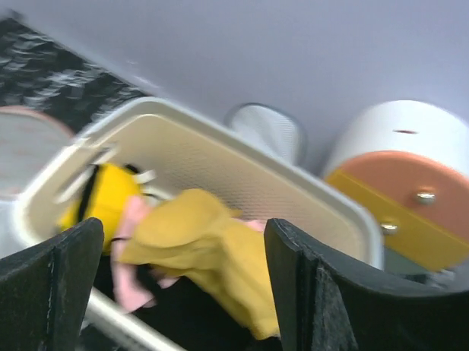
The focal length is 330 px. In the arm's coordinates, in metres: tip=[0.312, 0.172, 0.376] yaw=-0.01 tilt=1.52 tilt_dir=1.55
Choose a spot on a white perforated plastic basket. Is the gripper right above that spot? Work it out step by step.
White perforated plastic basket: pixel (163, 138)
Spot straight below the gripper: (146, 333)
Error right in the image: about 0.004 m
Error up in the image: about 0.275 m
Image right, in the arm's axes = (cos(yaw), sin(yaw)) = (cos(-0.01), sin(-0.01)) = (1.000, -0.010)
Image up, in the arm's axes = (-sin(yaw), cos(yaw)) = (0.010, 1.000)
Move = error right * image right + error up * image up = 0.004 * (1.000, -0.010) + 0.275 * (0.010, 1.000) = (0.007, 0.275) m
Goal = tip + move = (0.312, 0.172) + (0.007, 0.275) = (0.319, 0.447) m
Length of the move = sqrt(0.007^2 + 0.275^2) = 0.275 m
Lined up (within 0.02 m)? 0.275 >= 0.02, so no
